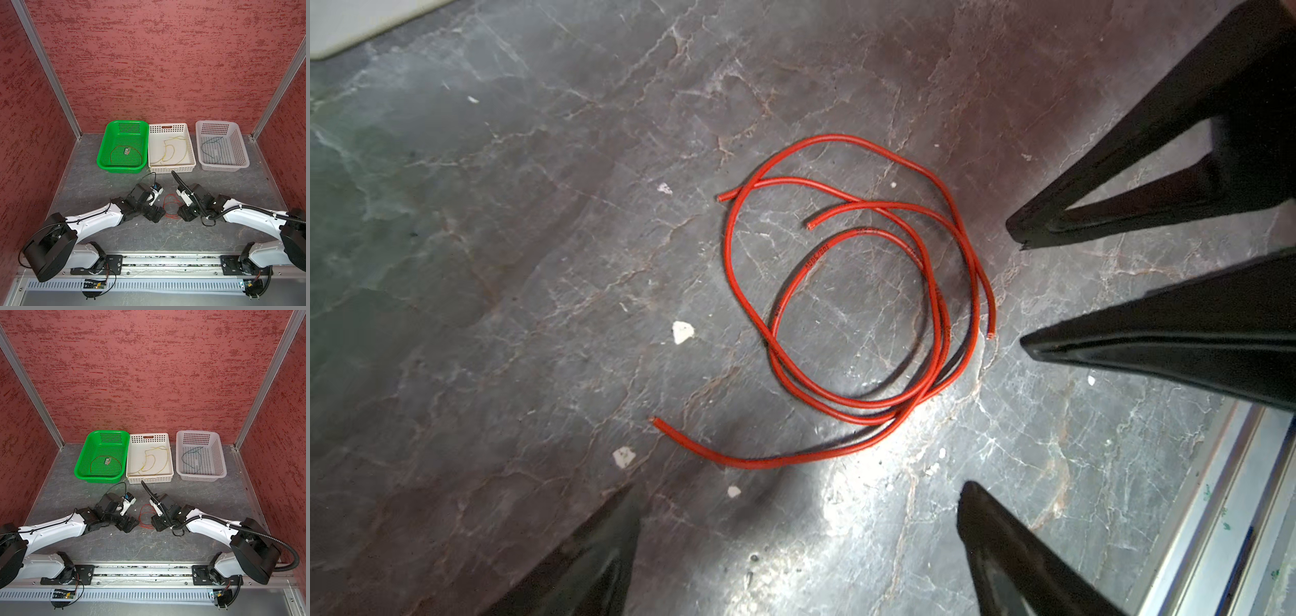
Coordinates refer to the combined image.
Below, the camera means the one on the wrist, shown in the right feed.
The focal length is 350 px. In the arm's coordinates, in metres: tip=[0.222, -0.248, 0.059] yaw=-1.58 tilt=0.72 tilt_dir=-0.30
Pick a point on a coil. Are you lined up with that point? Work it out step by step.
Coil: at (942, 330)
Spot straight below the gripper: (771, 464)
Error right in the picture ~ 0.085 m
Error up in the picture ~ 0.055 m
Picture right, in the arm's axes = (cos(yaw), sin(yaw)) = (cos(-1.58), sin(-1.58)) = (-0.009, -1.000)
Picture up, in the arm's axes = (-sin(yaw), cos(yaw)) = (1.000, -0.009)
Move = error right * picture right + error up * picture up = 0.085 * (-0.009, -1.000) + 0.055 * (1.000, -0.009) = (0.054, -0.085) m
Target = tip + move = (0.222, -0.248) + (0.054, -0.085) = (0.276, -0.333) m
Length of the move = sqrt(0.054**2 + (-0.085)**2) = 0.101 m
Lined up (within 0.02 m)? 0.101 >= 0.02, so no
